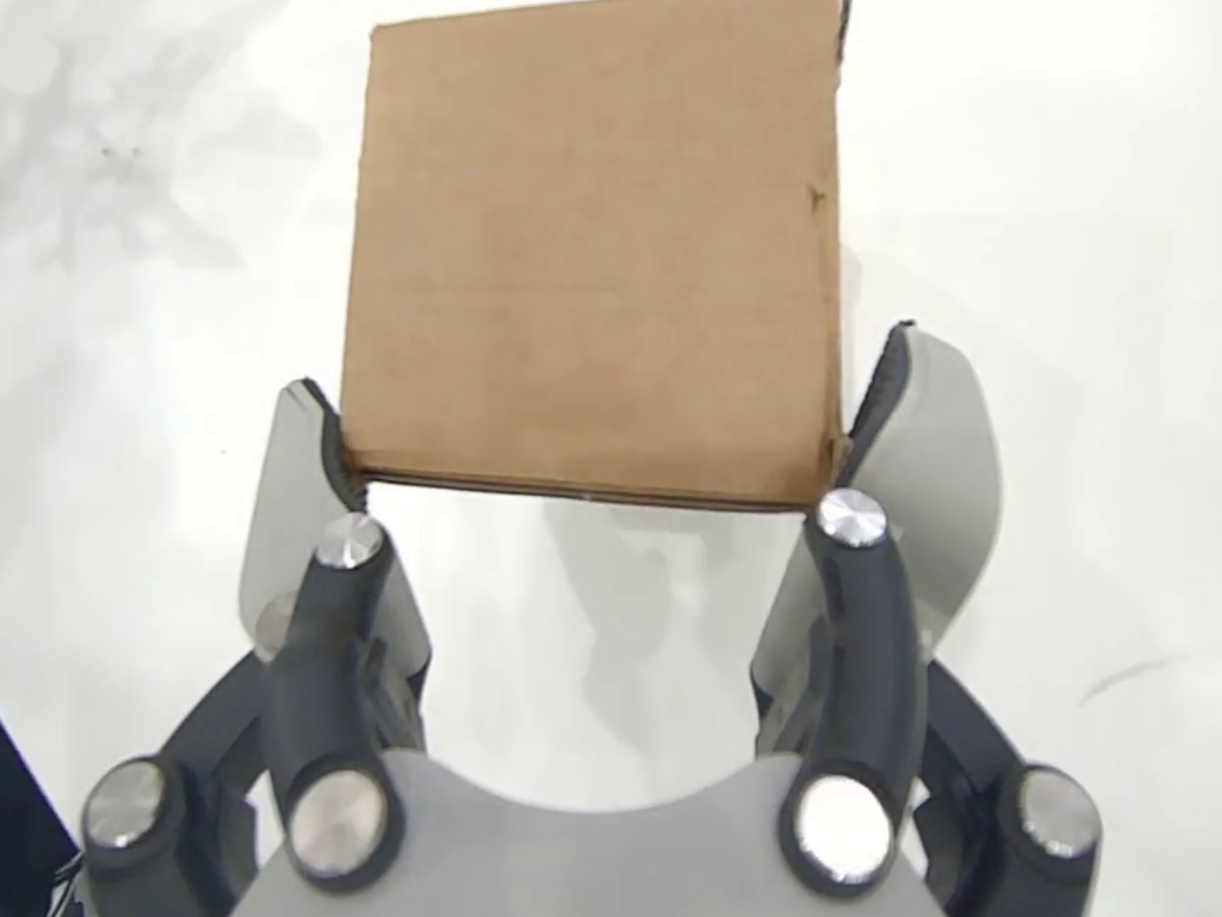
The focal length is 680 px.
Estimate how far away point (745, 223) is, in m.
0.10
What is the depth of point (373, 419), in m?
0.11
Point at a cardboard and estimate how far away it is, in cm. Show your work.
Pixel: (596, 268)
Edge pixels: (592, 495), (595, 2)
Span in the image = sqrt((595 - 592)^2 + (495 - 2)^2) = 493 px
Actual span ≈ 7.9 cm
Distance from the camera = focal length * actual span / span in the image = 680 * 7.9 / 493 = 10.9 cm
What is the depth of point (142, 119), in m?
0.32
